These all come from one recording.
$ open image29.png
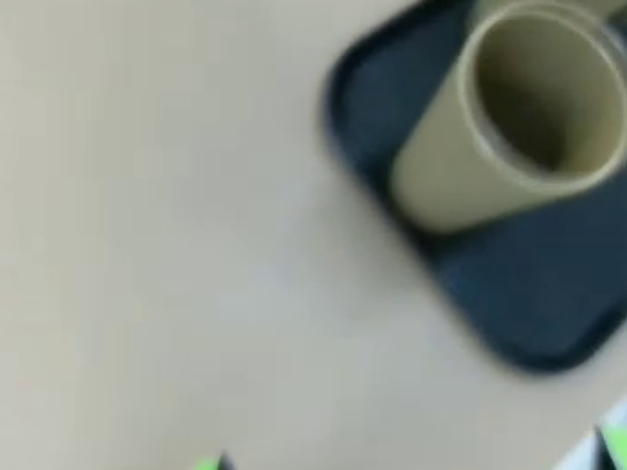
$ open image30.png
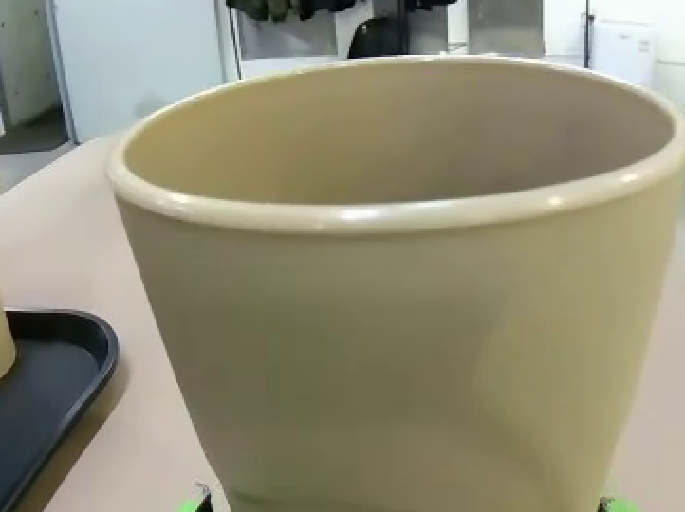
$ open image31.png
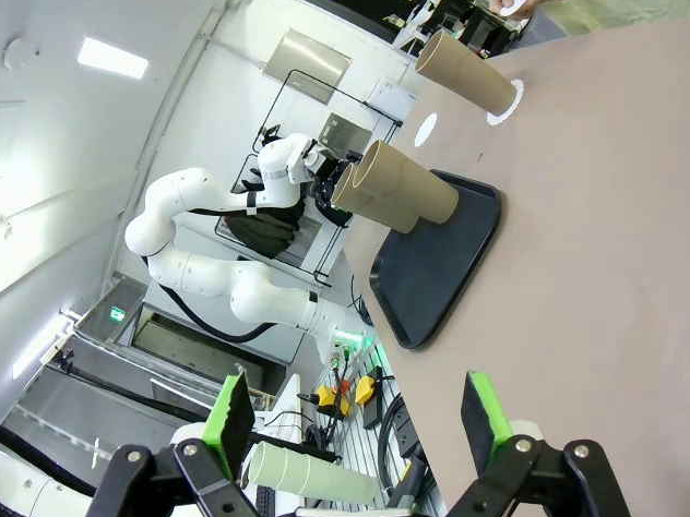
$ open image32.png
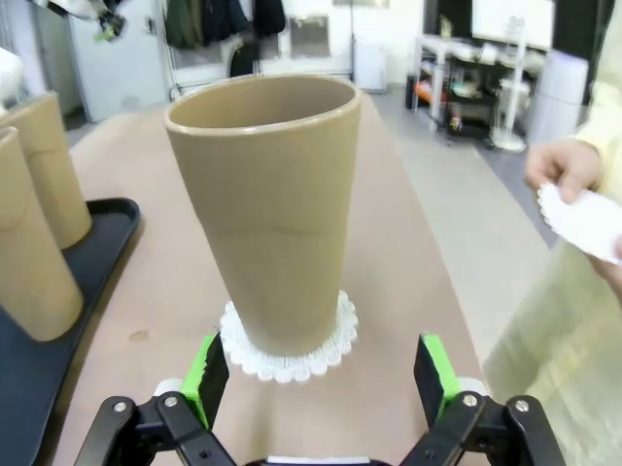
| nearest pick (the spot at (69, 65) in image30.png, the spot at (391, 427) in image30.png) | the spot at (391, 427) in image30.png |
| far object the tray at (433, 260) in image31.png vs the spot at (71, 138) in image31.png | the spot at (71, 138) in image31.png |
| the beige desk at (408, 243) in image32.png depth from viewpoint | 30cm |
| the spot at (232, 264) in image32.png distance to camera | 16cm |
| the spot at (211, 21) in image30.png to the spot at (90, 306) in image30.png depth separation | 353cm |
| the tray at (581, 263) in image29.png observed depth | 43cm |
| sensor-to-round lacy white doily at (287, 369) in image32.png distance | 22cm |
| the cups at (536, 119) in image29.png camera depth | 35cm |
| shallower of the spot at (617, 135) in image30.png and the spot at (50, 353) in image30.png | the spot at (617, 135) in image30.png |
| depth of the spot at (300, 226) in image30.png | 6cm |
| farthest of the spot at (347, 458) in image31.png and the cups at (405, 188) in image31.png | the spot at (347, 458) in image31.png |
